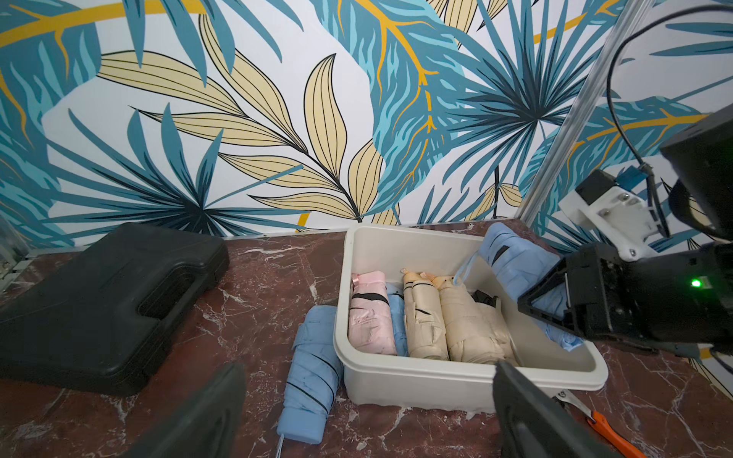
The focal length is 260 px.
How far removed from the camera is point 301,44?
0.436m

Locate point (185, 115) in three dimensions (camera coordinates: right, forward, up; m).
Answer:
(-0.310, 0.441, 0.181)

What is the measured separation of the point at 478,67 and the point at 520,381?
617 mm

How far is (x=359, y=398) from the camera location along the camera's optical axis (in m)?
0.325

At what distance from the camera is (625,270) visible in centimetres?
20.2

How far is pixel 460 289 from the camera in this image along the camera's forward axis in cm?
42.1

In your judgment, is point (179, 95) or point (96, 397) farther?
point (179, 95)

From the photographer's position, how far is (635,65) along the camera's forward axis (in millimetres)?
562

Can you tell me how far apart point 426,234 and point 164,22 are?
1.606ft

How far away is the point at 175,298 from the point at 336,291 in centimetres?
26.0

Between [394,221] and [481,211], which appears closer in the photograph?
[394,221]

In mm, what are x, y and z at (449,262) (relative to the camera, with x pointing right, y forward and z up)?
(143, 443, -55)

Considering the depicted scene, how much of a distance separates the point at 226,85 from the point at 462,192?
59.4cm

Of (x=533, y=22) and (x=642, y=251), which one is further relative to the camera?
(x=533, y=22)

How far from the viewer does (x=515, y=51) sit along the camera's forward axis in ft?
1.789

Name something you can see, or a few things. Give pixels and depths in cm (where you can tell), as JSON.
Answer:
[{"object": "pink umbrella", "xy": [370, 321], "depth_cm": 35.6}, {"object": "black hard case", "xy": [107, 309], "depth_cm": 32.9}, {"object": "off-white storage box", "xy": [416, 383]}, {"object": "light-blue folded umbrella", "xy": [515, 258], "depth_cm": 30.9}]

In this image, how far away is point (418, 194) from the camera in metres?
0.679

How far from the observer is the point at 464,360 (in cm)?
33.4
